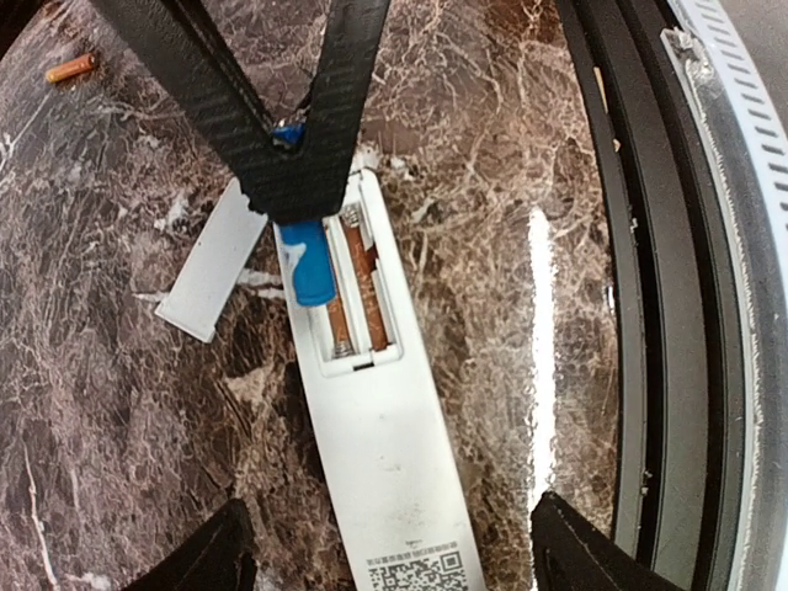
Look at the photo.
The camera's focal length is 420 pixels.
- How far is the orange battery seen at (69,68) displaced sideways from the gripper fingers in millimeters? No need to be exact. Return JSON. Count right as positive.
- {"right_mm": -203}
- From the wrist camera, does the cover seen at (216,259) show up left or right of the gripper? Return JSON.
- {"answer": "left"}
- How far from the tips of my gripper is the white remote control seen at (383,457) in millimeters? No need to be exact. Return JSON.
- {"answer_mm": 19}
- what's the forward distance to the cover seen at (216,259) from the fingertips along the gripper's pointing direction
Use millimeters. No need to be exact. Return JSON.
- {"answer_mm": 78}
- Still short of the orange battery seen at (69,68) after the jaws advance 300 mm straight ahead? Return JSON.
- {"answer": false}
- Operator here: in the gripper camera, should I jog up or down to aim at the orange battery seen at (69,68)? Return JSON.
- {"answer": "up"}
